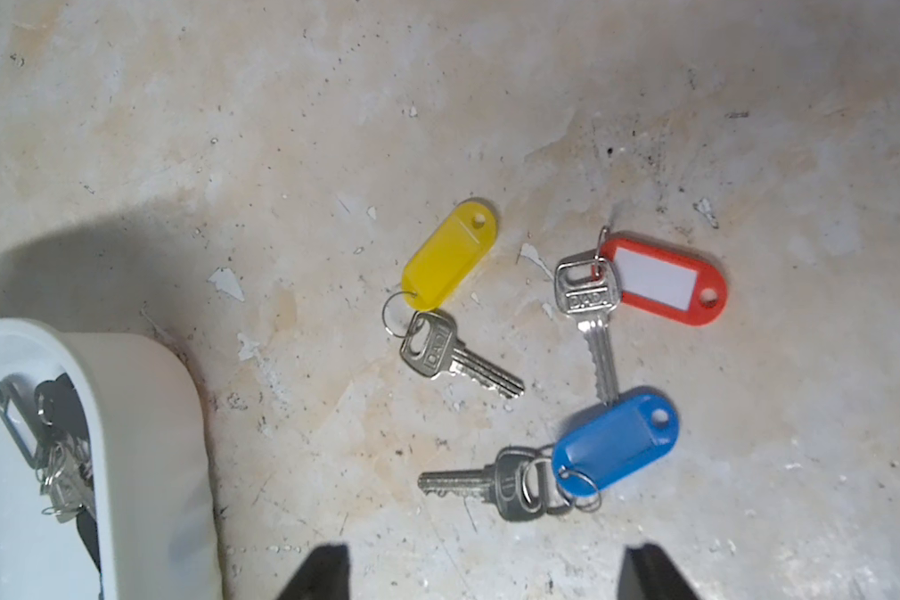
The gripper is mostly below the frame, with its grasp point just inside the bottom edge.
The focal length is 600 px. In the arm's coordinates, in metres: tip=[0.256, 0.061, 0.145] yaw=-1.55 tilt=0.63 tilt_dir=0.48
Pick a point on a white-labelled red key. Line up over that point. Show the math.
White-labelled red key: at (663, 281)
Spot straight below the gripper: (575, 421)
Offset right in the picture: about 0.032 m
Offset up in the picture: about 0.049 m
Picture right, in the arm's axes = (cos(yaw), sin(yaw)) = (cos(-1.55), sin(-1.55)) = (0.021, -1.000)
Picture up, in the arm's axes = (-sin(yaw), cos(yaw)) = (1.000, 0.021)
Move = offset right * picture right + offset up * picture up = 0.032 * (0.021, -1.000) + 0.049 * (1.000, 0.021) = (0.050, -0.031) m
Target = tip + move = (0.256, 0.061) + (0.050, -0.031) = (0.306, 0.030) m
Length of the move = sqrt(0.050^2 + (-0.031)^2) = 0.059 m
Lined up already (within 0.02 m)? 0.059 >= 0.02, so no
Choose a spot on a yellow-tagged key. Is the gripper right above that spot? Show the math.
Yellow-tagged key: at (448, 252)
Spot straight below the gripper: (575, 421)
Offset right in the picture: about -0.050 m
Offset up in the picture: about 0.060 m
Picture right, in the arm's axes = (cos(yaw), sin(yaw)) = (cos(-1.55), sin(-1.55)) = (0.021, -1.000)
Picture up, in the arm's axes = (-sin(yaw), cos(yaw)) = (1.000, 0.021)
Move = offset right * picture right + offset up * picture up = -0.050 * (0.021, -1.000) + 0.060 * (1.000, 0.021) = (0.059, 0.051) m
Target = tip + move = (0.256, 0.061) + (0.059, 0.051) = (0.315, 0.112) m
Length of the move = sqrt(0.059^2 + 0.051^2) = 0.078 m
Lined up (within 0.02 m)? 0.078 >= 0.02, so no
